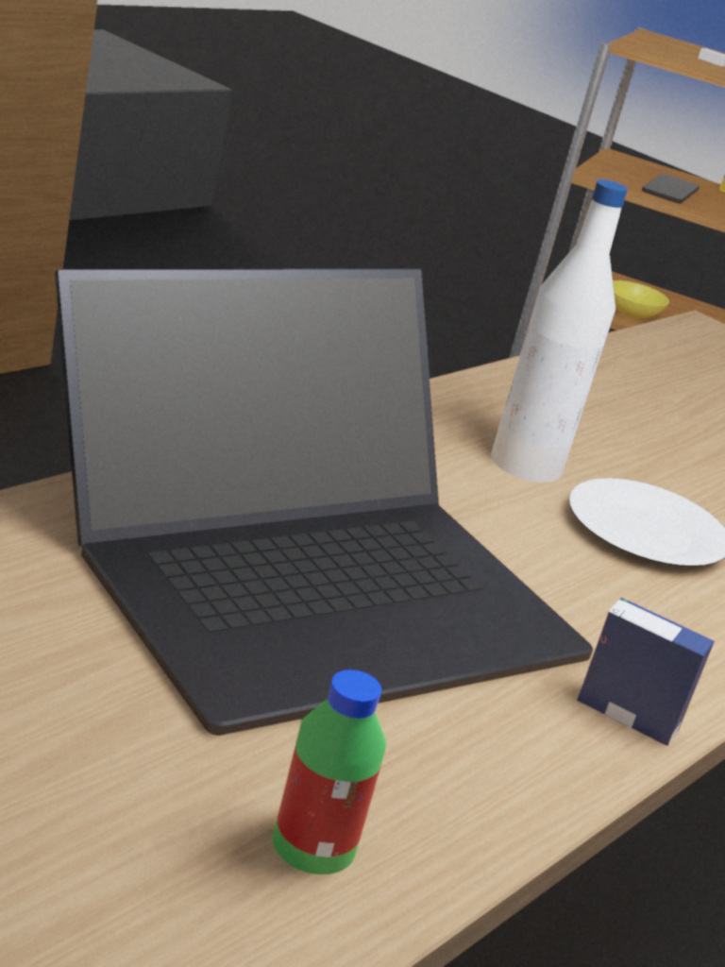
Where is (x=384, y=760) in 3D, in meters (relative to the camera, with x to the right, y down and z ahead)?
(0.016, 0.194, 1.008)

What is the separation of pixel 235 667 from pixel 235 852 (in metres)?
0.18

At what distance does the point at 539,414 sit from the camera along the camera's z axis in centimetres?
142.3

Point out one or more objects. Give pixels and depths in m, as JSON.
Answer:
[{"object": "plate", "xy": [649, 521], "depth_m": 1.425}, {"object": "box", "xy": [645, 670], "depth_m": 1.087}]

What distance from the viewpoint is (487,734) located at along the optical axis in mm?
1062

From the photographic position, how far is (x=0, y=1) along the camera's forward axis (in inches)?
98.07

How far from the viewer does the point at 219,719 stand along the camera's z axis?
0.99m

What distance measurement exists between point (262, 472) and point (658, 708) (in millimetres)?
388

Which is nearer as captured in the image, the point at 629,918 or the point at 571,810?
the point at 571,810

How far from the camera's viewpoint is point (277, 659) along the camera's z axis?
1.06 meters

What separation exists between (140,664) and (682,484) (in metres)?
0.71

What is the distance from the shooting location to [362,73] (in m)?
6.17

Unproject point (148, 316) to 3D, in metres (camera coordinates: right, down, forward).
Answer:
(-0.176, -0.137, 1.181)

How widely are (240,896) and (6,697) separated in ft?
0.75

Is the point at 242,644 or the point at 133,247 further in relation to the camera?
the point at 133,247

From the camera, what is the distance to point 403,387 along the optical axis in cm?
132.2

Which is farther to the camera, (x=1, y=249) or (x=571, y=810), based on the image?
(x=1, y=249)

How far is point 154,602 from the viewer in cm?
109.5
